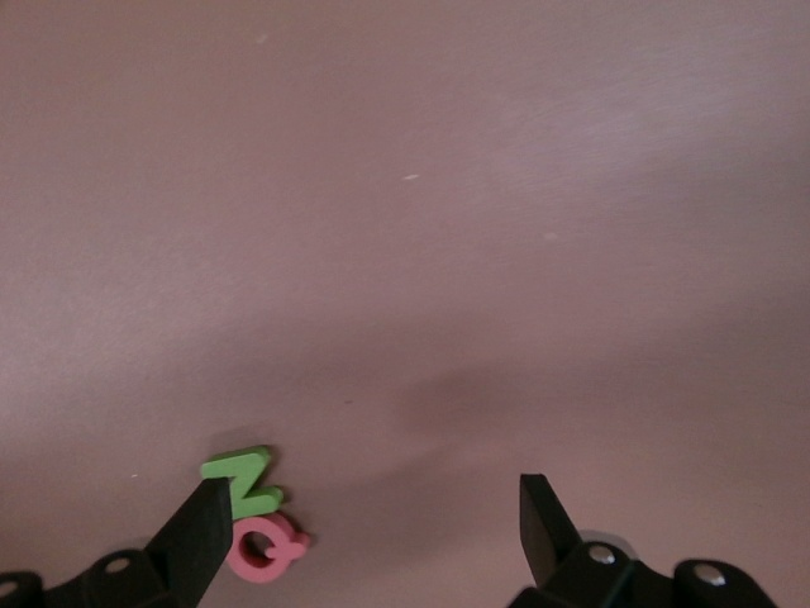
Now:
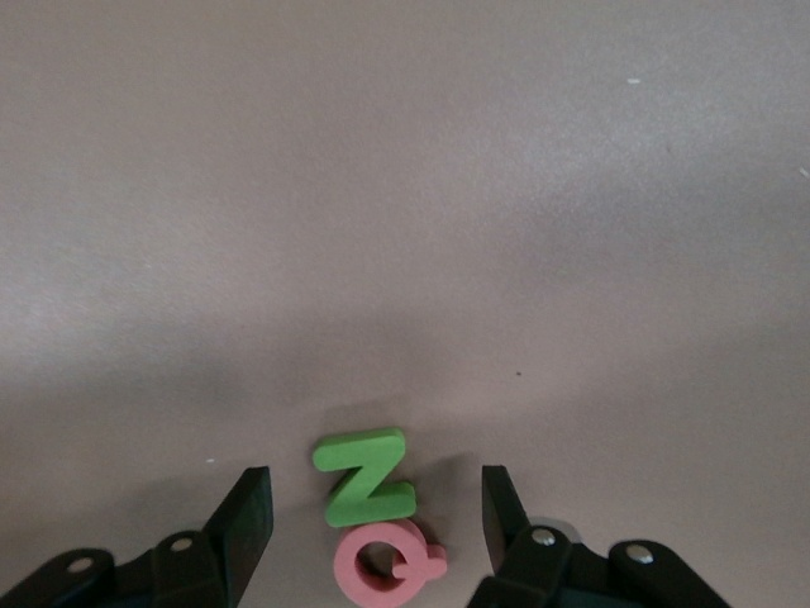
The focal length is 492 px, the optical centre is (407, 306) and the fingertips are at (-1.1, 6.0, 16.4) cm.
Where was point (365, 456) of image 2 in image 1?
[237, 468]
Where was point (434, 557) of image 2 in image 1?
[295, 542]
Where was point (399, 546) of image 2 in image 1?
[268, 534]
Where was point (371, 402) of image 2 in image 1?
[242, 427]
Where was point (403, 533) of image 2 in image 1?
[270, 525]
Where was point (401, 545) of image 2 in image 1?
[270, 533]
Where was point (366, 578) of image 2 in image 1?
[247, 558]
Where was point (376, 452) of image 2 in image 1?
[244, 465]
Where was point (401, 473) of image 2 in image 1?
[267, 479]
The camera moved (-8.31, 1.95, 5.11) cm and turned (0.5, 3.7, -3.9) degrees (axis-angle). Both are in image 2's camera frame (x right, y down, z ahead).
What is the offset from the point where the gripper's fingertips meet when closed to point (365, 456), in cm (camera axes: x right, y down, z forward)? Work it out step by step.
Match in image 1: (237, 468)
Lens distortion: small
Without the rotation = (237, 468) rotated by (-0.5, -3.7, 3.9) degrees = (189, 464)
Shift in x = 189 - 365 = -176 px
Pixels from centre = 189 - 407 = -218 px
Depth = (focal length * move right - pixels from centre * move ahead) / shift = (492 * (-8.31) - (-218) * 5.11) / (-176) = (-4088.52 - (-1113.98)) / (-176) = -2974.54 / (-176) = 16.9 cm
Right of the camera = (x - centre x) * depth / focal length = (365 - 407) * 16.9 / 492 = -1.4 cm
Down from the camera = (y - centre y) * depth / focal length = (456 - 306) * 16.9 / 492 = 5.2 cm
Offset = (right, down, depth) - fingertips = (-1.4, 5.2, 16.9) - (-1.1, 6.0, 16.4) = (-0.3, -0.8, 0.5) cm
Would closing now pinch that exact spot? maybe
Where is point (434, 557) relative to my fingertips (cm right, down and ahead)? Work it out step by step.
Match in image 1: (295, 542)
Lens distortion: small
Without the rotation = (295, 542) rotated by (-0.5, -3.7, 3.9) degrees = (244, 542)
Shift in x = 244 - 434 = -190 px
Pixels from centre = 244 - 407 = -163 px
Depth = (focal length * move right - pixels from centre * move ahead) / shift = (492 * (-8.31) - (-163) * 5.11) / (-190) = (-4088.52 - (-832.93)) / (-190) = -3255.59 / (-190) = 17.1 cm
Right of the camera = (x - centre x) * depth / focal length = (434 - 407) * 17.1 / 492 = 0.9 cm
Down from the camera = (y - centre y) * depth / focal length = (557 - 306) * 17.1 / 492 = 8.7 cm
Offset = (right, down, depth) - fingertips = (0.9, 8.7, 17.1) - (-1.1, 6.0, 16.4) = (2.0, 2.7, 0.7) cm
Would closing now pinch that exact spot? no
